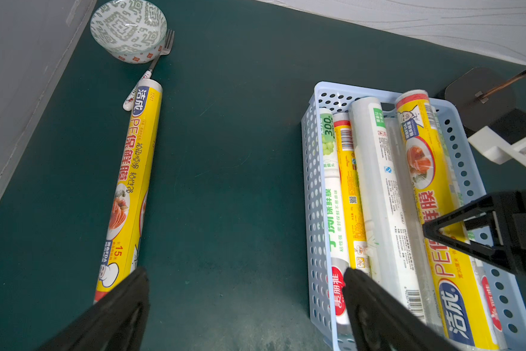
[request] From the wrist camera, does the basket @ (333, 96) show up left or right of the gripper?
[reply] right
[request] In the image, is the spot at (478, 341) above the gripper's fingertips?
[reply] no
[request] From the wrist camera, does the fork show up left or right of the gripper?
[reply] left
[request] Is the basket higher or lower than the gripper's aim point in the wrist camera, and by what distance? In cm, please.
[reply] 3.4 centimeters up
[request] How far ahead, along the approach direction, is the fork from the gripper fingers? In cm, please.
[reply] 28.1 centimeters
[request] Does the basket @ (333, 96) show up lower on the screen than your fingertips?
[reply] no
